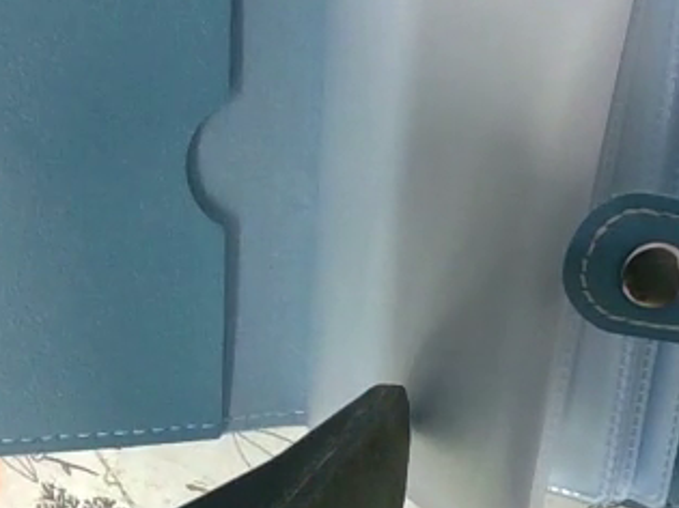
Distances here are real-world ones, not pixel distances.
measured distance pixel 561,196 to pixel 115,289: 0.07 meters.
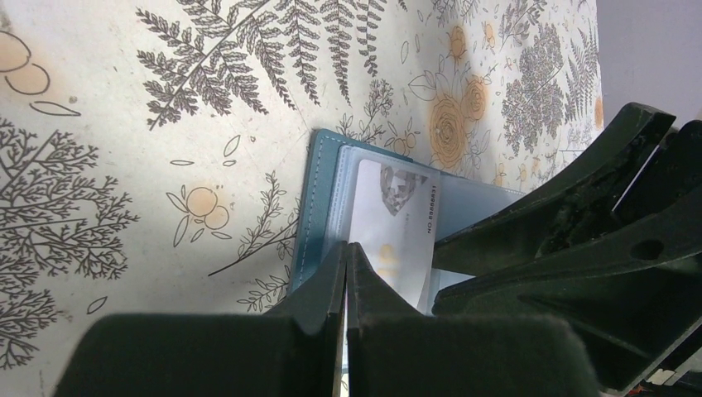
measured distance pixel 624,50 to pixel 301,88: 0.54 meters.
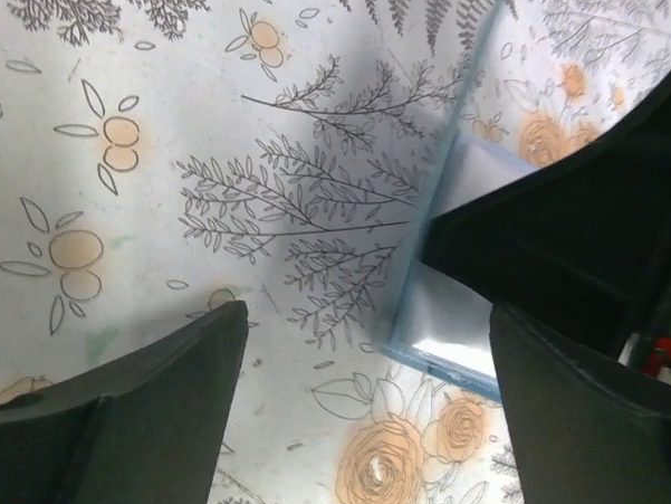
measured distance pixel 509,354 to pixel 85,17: 0.15 meters.
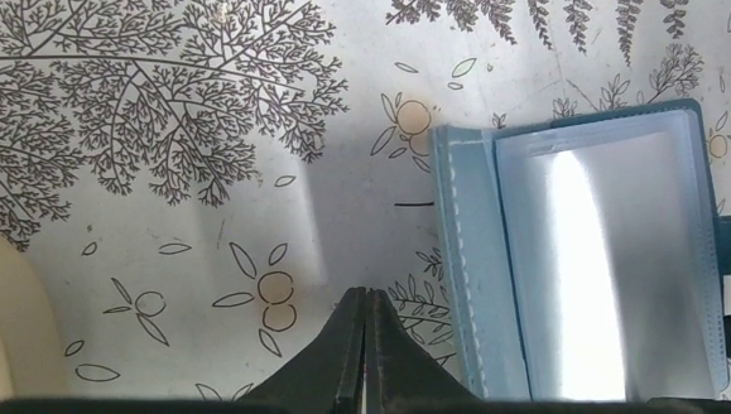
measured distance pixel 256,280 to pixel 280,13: 0.07 meters.
